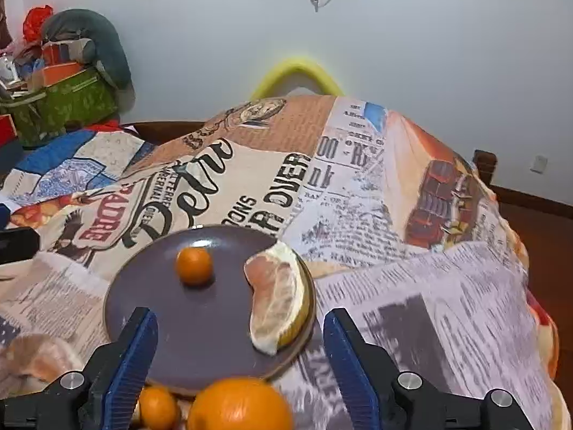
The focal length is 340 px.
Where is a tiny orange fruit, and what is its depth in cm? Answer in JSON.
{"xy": [192, 259], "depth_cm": 31.5}
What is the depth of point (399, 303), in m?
0.288
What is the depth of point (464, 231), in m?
0.377
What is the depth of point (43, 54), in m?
1.322
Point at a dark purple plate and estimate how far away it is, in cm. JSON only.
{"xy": [204, 340], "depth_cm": 27.6}
